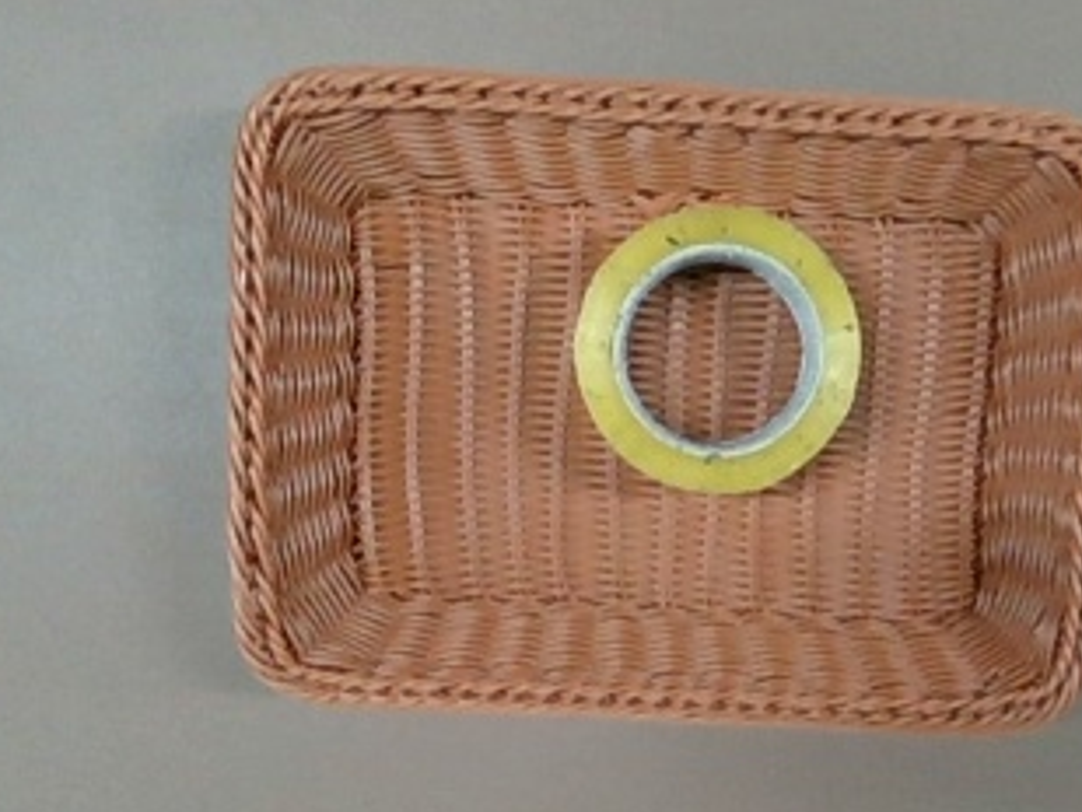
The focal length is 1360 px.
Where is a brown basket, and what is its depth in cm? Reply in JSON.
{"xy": [442, 537], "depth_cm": 59.7}
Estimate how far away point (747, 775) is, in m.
0.61
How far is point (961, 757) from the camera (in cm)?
61.8
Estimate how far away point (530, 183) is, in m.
0.57
